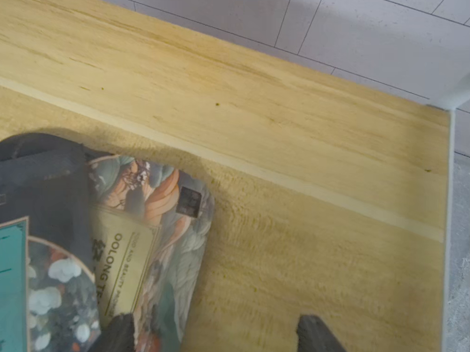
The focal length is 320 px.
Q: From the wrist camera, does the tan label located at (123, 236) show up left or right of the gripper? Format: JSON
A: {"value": "left"}
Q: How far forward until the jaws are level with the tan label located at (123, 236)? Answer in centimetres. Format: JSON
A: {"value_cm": 2.6}
